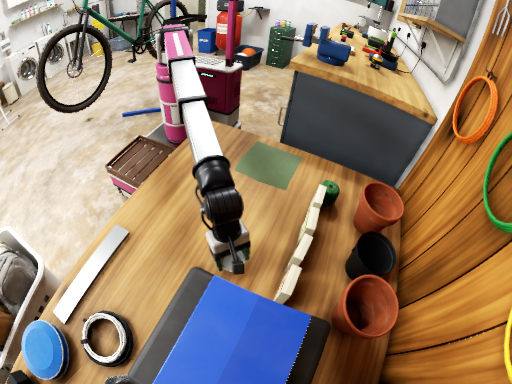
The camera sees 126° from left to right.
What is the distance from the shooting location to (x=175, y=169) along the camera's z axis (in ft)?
2.745

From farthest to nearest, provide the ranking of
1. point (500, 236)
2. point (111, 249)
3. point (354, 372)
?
point (111, 249), point (354, 372), point (500, 236)

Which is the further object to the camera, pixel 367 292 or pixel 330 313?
pixel 330 313

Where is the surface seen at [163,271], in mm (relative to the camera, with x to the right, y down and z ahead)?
(-257, 221, 588)

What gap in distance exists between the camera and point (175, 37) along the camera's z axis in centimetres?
85.1

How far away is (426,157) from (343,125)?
40.1 cm

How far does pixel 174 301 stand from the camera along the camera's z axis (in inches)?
10.88

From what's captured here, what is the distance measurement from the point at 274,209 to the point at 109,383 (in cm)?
68.3

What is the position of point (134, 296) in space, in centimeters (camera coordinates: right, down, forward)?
(-32.8, 28.2, 52.8)

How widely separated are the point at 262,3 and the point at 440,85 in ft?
10.727

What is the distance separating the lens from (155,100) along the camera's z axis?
7.421 ft

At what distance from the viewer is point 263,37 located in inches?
127.07

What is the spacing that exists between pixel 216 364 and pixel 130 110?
2545mm

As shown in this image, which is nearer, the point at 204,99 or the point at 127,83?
the point at 204,99

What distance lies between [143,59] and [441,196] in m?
4.275

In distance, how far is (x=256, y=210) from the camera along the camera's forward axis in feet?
2.474

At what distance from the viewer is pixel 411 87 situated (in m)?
0.938

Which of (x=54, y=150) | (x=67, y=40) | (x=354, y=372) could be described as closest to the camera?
(x=354, y=372)

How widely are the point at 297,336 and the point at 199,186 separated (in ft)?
1.227

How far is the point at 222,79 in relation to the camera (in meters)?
1.254

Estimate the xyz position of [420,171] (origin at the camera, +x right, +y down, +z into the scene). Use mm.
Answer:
(636, -79, 745)

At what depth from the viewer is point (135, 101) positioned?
2.240 meters

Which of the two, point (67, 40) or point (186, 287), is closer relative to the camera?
point (186, 287)
